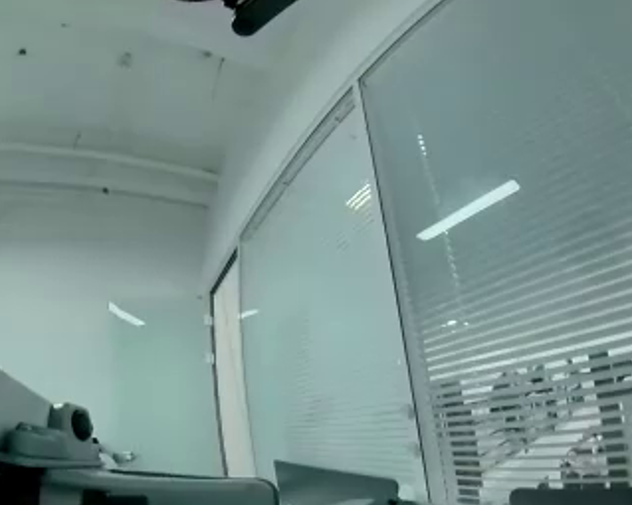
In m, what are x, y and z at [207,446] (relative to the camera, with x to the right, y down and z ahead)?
(-0.935, 1.424, 2.027)

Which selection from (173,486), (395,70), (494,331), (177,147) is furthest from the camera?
(177,147)

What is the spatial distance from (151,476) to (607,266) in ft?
1.937

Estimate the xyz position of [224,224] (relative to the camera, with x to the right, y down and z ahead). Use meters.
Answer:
(-0.683, -0.221, 2.376)

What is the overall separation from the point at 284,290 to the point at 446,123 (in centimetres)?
90.1

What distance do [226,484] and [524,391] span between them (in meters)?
0.542

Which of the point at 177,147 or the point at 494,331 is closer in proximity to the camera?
the point at 494,331

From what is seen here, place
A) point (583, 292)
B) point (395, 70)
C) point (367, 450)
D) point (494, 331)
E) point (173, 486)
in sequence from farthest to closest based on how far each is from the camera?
point (395, 70)
point (367, 450)
point (494, 331)
point (583, 292)
point (173, 486)

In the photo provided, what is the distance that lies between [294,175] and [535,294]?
1236 millimetres

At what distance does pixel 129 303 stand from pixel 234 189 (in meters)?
1.266

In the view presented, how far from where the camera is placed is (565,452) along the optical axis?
307 mm

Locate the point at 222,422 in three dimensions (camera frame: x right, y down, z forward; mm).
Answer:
(-784, 1249, 2090)

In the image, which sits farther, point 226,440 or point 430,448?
point 226,440

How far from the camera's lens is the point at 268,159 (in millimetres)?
1801

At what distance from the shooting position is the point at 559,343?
383mm

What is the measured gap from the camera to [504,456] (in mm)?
400

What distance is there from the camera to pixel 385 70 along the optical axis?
41.07 inches

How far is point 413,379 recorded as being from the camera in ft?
2.068

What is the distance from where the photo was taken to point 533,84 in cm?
54.1

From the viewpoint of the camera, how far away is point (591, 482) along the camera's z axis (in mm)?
247

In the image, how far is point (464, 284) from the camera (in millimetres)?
586

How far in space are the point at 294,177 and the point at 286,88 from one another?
74.4cm

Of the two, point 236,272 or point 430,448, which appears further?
point 236,272
